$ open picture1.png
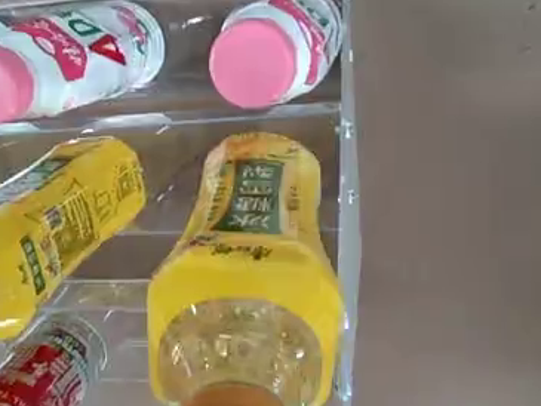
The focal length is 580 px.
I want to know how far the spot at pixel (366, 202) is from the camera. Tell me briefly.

Maybe 0.490m.

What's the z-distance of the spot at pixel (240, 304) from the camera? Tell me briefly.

That's 0.164m.

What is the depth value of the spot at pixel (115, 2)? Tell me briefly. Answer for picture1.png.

The spot at pixel (115, 2) sits about 0.442m away.

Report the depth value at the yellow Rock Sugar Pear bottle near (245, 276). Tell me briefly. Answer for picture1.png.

I'd say 0.169m.

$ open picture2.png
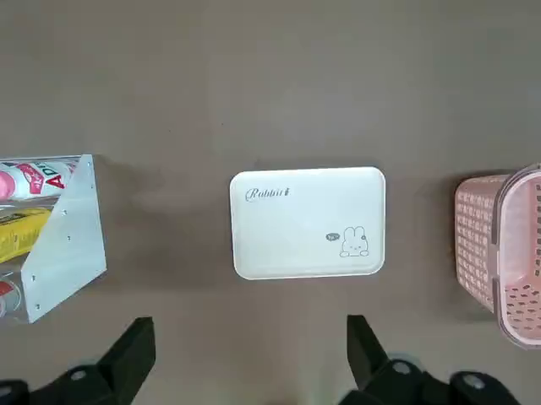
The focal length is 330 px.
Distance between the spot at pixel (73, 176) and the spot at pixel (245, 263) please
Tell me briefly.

About 0.356m, straight-line.

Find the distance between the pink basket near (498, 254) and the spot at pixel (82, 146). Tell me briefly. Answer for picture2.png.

About 0.759m, straight-line.

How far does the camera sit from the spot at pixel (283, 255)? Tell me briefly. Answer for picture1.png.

Depth: 0.180m.

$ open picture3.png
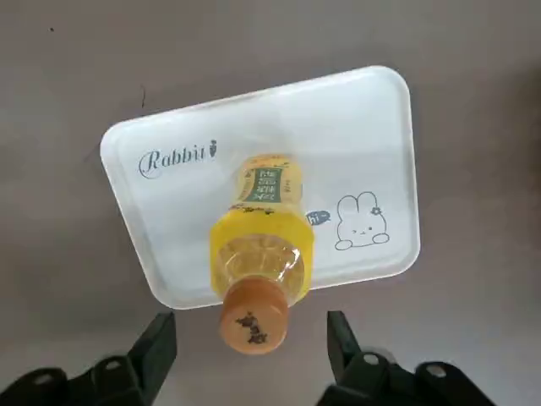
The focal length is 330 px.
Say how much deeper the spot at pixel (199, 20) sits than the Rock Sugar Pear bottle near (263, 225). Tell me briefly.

Roughly 0.119m.

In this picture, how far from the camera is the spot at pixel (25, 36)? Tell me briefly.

Somewhere near 0.303m.

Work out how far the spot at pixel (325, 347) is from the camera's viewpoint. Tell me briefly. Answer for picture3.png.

The camera is 0.411m from the spot at pixel (325, 347).

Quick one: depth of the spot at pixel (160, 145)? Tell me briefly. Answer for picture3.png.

The camera is 0.331m from the spot at pixel (160, 145).

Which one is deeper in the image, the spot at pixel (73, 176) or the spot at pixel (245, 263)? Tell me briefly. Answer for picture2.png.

The spot at pixel (245, 263) is more distant.

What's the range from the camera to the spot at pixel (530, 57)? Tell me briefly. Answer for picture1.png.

Maybe 0.429m.

